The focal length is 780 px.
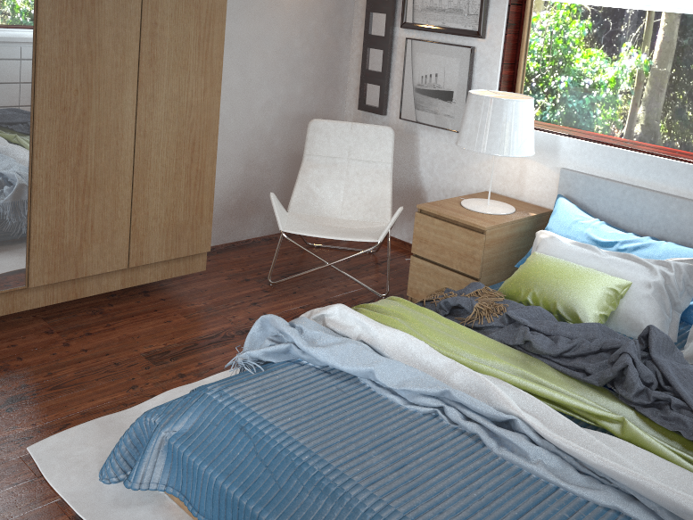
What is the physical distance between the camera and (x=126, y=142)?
11.1ft

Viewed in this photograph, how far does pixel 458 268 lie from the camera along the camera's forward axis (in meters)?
3.81

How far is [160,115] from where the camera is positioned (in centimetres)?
345

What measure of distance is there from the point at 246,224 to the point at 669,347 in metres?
2.77

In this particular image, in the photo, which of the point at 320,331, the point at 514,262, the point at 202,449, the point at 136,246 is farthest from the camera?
the point at 514,262

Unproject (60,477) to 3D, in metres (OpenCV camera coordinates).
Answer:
(-0.86, 0.64, 2.55)

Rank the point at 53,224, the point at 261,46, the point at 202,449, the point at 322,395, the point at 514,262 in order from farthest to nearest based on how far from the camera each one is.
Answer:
the point at 261,46
the point at 514,262
the point at 53,224
the point at 322,395
the point at 202,449

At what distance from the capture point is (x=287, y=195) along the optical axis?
495 cm

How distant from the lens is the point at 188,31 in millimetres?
3405

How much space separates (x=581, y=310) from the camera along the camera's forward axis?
3.11 m

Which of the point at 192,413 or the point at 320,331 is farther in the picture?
the point at 320,331

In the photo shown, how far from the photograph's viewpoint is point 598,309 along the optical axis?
10.2ft

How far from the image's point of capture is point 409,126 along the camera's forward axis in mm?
4700

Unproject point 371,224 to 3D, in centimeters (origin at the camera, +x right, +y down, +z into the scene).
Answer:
(14, -20, 434)

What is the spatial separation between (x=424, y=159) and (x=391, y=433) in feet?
8.40

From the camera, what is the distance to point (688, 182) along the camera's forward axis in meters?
3.55

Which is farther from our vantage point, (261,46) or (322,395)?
(261,46)

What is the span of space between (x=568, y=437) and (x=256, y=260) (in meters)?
2.49

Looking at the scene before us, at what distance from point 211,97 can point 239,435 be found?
5.90 feet

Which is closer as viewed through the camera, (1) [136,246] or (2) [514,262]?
(1) [136,246]

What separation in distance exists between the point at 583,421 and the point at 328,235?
178 centimetres

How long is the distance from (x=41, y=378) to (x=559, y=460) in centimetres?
193

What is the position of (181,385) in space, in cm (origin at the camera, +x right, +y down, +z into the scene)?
(-63, 46, 314)
